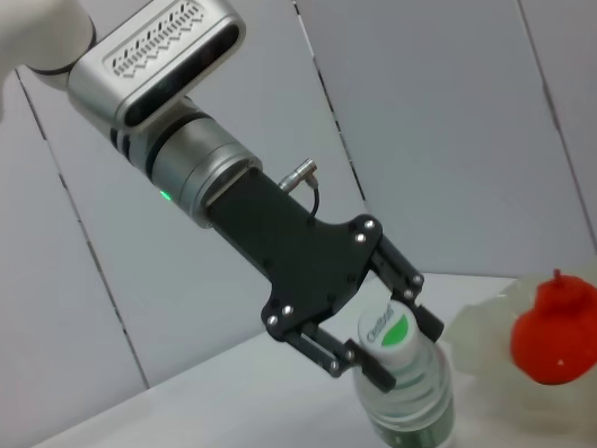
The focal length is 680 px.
Quick check: how far is the surface at (537, 446) from the surface at (172, 67)? Tell me briefly. Answer: About 34.4 cm, straight-line.
Could you estimate how far the surface at (537, 446) is from the camera? Answer in a sentence. Answer: I'd estimate 47.0 cm.
closer one? the surface at (450, 246) / the surface at (464, 354)
Tell me briefly. Answer: Should be the surface at (464, 354).
Does the surface at (387, 216) appear closer to the camera than the surface at (172, 67) in this picture? Write 1 for yes and 0 for no. Answer: 0
Tell me the distance from the viewpoint to the surface at (55, 195). Tell me briefly. Answer: Somewhere near 90.4 cm.
